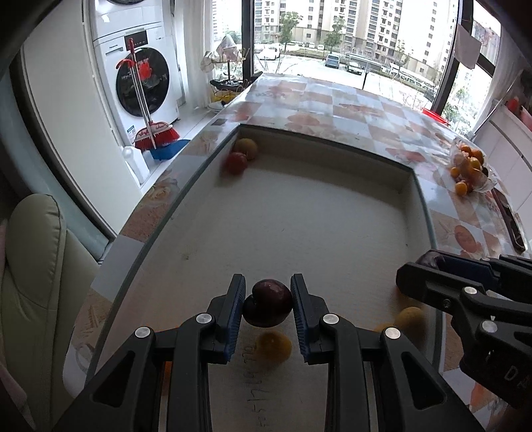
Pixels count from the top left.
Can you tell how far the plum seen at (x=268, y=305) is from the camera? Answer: 102 mm.
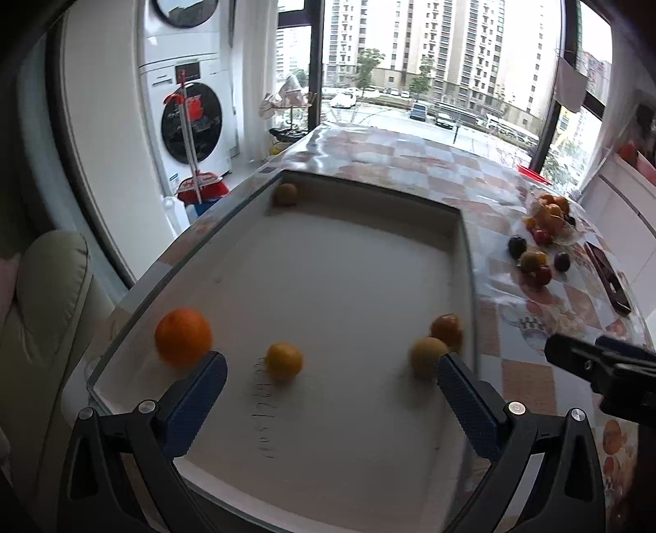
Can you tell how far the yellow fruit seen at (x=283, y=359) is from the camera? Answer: 137 mm.
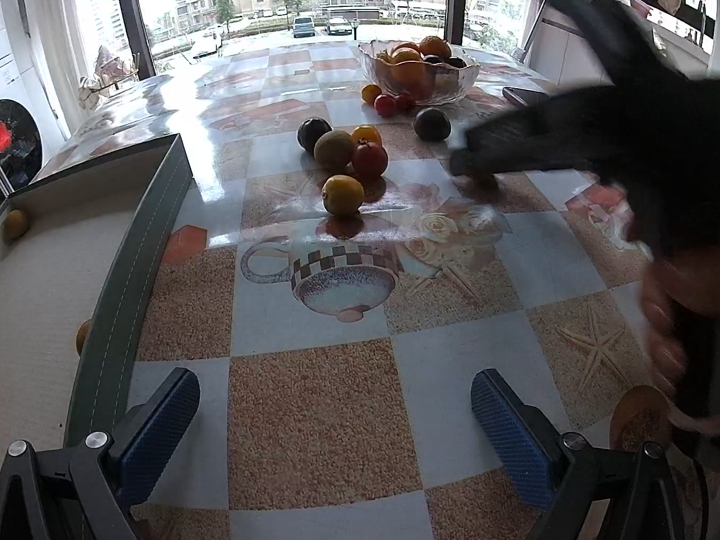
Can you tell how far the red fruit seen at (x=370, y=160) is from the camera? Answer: 185 mm.
